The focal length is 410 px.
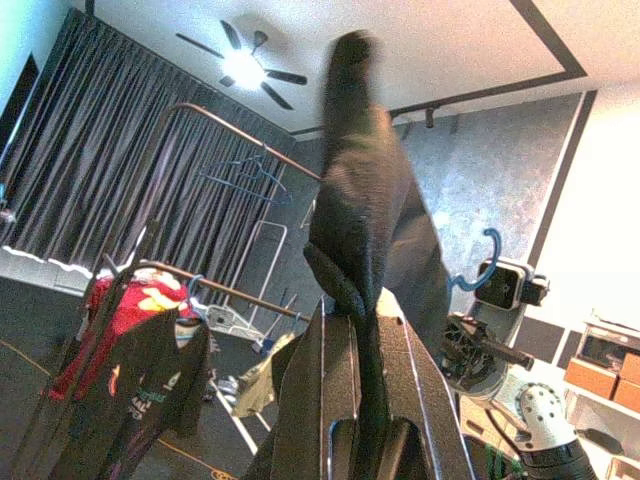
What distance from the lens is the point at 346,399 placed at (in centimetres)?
6.5

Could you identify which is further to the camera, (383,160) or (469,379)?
(469,379)

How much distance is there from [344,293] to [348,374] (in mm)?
20

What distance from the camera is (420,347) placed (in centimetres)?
7.9

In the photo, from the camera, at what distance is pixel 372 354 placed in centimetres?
7.8

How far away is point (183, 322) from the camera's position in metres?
0.946

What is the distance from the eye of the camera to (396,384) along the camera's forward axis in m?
0.070

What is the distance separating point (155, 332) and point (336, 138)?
922mm

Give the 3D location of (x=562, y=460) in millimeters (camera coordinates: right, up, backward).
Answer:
(236, -219, -395)

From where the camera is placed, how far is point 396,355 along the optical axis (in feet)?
0.248

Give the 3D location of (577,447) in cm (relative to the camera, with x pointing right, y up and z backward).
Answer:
(25.4, -20.9, -40.0)

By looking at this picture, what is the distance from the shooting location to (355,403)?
0.065m

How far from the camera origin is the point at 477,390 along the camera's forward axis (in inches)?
14.01

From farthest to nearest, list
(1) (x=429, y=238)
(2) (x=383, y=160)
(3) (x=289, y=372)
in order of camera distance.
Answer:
(1) (x=429, y=238) → (2) (x=383, y=160) → (3) (x=289, y=372)

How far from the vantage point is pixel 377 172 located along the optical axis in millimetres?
105

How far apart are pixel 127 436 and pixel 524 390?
2.835 ft

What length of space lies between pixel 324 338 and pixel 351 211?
3.0 centimetres

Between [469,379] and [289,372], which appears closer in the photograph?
[289,372]

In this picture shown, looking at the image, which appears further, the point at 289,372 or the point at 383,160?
the point at 383,160

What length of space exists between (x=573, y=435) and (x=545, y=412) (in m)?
0.034

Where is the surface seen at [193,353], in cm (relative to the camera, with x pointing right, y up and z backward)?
(-30.1, -26.9, -94.4)

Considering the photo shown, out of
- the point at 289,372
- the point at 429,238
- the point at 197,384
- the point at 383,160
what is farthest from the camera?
the point at 197,384

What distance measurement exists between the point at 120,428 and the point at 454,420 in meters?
1.038
